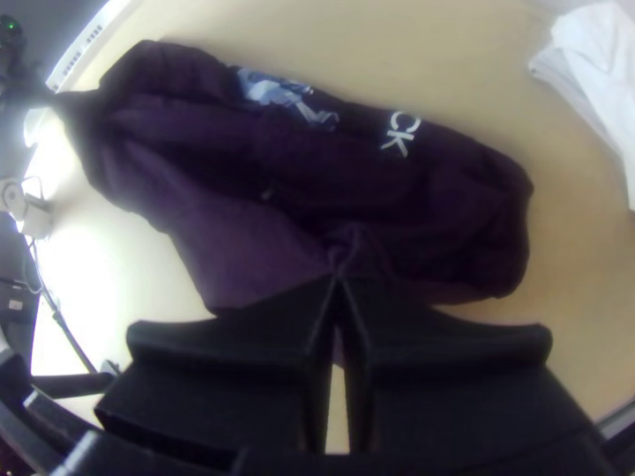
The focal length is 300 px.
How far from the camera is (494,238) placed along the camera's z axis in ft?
0.652

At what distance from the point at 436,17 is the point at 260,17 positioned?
0.259 meters

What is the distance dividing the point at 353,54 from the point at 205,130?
0.626ft

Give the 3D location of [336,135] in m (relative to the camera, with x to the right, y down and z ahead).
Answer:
(0.014, -0.081, 0.230)

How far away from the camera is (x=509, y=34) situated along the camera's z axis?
0.262m

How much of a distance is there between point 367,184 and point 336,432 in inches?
8.36

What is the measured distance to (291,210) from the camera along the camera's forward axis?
226 mm

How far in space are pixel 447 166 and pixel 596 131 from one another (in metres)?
0.200

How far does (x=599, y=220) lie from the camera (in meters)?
0.200

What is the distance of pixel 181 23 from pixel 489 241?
0.600m

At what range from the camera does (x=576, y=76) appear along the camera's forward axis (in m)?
0.196

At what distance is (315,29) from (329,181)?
254 millimetres

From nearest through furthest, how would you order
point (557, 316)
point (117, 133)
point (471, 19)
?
point (557, 316), point (471, 19), point (117, 133)

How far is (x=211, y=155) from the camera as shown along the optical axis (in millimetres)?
262

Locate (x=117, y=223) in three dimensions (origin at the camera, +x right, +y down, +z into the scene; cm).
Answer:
(-26.3, -1.1, 33.5)

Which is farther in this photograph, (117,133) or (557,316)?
(117,133)

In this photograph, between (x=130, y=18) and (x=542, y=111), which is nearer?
(x=542, y=111)

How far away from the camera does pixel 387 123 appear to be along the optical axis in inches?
10.60

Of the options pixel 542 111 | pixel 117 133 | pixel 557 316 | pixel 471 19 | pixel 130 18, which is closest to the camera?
pixel 557 316

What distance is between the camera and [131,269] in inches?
12.37

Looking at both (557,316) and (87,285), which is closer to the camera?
(557,316)

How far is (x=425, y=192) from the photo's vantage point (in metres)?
0.227

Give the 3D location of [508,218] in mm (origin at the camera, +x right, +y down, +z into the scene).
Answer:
(150, -12, 205)
